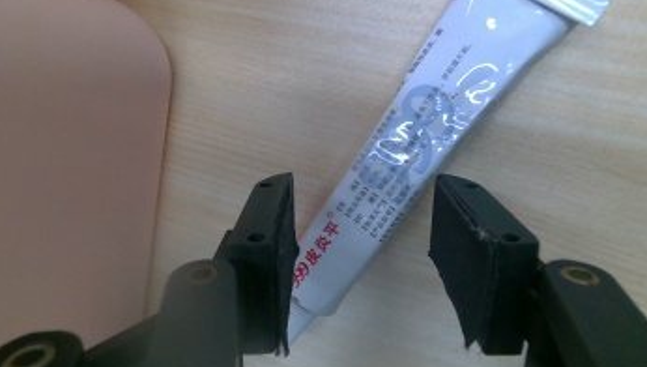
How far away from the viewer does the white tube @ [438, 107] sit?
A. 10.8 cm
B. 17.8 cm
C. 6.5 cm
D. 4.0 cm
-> A
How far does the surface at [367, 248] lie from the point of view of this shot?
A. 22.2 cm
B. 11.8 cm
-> B
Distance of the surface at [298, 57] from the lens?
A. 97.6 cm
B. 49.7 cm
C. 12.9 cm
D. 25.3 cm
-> C
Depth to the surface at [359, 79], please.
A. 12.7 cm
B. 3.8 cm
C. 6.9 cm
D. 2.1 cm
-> A
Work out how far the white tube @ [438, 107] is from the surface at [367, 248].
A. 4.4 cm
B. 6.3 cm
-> A
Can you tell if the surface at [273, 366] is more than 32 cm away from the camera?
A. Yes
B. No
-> B
